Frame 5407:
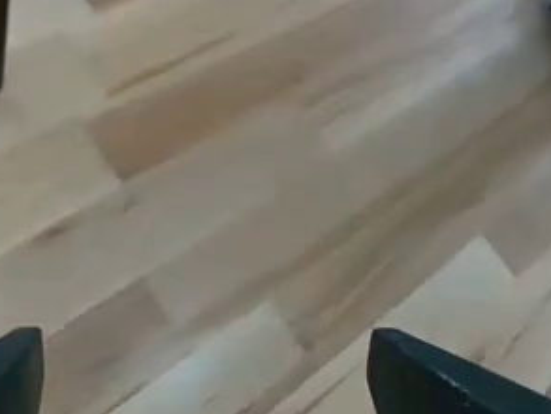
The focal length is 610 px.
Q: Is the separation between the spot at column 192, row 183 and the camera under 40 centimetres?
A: Yes
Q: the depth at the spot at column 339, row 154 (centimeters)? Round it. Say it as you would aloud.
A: Thirty-seven centimetres
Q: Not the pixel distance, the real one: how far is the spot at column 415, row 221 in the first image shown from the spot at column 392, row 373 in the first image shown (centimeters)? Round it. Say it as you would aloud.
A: Twenty-eight centimetres
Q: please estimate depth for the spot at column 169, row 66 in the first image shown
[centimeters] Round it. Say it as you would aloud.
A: Thirty-four centimetres
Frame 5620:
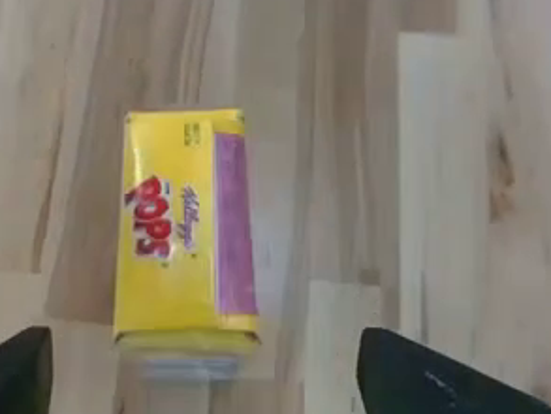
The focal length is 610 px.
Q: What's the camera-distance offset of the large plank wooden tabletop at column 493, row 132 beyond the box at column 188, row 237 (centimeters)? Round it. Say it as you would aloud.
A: Eighteen centimetres
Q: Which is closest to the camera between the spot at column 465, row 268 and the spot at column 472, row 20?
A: The spot at column 465, row 268
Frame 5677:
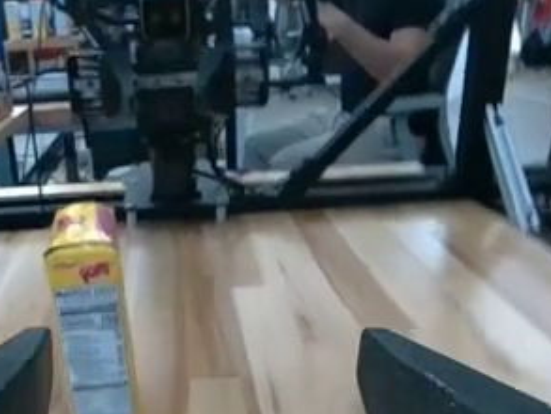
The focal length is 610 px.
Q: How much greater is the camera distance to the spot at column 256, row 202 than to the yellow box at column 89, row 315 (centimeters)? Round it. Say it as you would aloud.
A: Forty-four centimetres
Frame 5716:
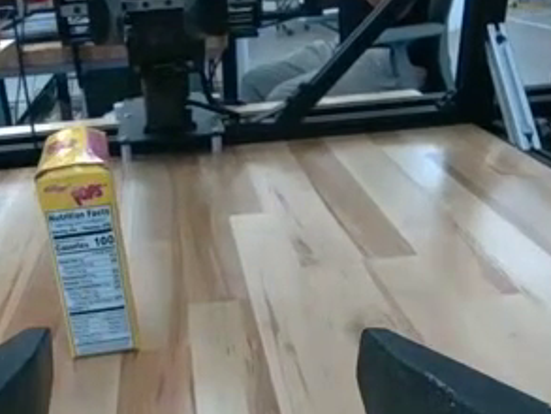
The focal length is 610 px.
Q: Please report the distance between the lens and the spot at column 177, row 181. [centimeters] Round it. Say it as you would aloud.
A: Sixty-five centimetres
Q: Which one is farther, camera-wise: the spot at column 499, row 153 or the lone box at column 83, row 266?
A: The spot at column 499, row 153
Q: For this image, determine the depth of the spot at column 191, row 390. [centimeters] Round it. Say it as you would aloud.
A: Thirty-four centimetres
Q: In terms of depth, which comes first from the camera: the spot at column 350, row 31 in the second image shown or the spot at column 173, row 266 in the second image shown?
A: The spot at column 173, row 266 in the second image shown
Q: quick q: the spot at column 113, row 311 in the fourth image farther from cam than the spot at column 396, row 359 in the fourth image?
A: Yes
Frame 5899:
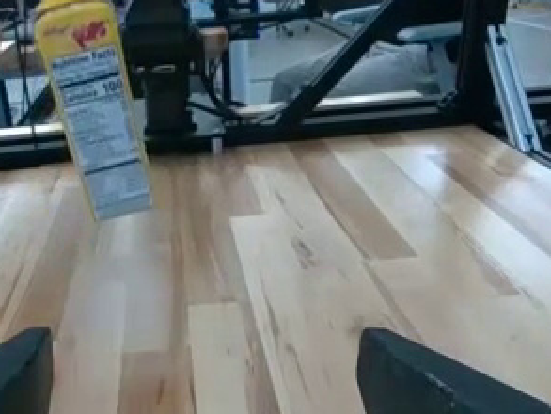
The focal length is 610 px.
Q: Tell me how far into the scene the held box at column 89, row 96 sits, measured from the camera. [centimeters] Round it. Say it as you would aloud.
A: Thirty-two centimetres
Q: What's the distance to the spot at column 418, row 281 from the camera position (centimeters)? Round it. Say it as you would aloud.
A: Forty-five centimetres
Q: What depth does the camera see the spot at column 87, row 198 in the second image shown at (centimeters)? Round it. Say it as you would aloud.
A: Thirty centimetres
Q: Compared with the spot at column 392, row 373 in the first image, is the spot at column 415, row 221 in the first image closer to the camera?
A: No
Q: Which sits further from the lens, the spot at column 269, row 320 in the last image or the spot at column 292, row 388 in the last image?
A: The spot at column 269, row 320 in the last image
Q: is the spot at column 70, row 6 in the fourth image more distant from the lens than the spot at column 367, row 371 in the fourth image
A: Yes
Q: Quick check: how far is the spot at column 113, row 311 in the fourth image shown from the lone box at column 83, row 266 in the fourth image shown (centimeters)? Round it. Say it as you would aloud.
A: Four centimetres
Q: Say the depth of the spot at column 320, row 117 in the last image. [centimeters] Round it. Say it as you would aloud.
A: Seventy-eight centimetres
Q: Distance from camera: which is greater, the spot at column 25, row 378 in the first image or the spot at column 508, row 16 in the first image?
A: The spot at column 508, row 16 in the first image
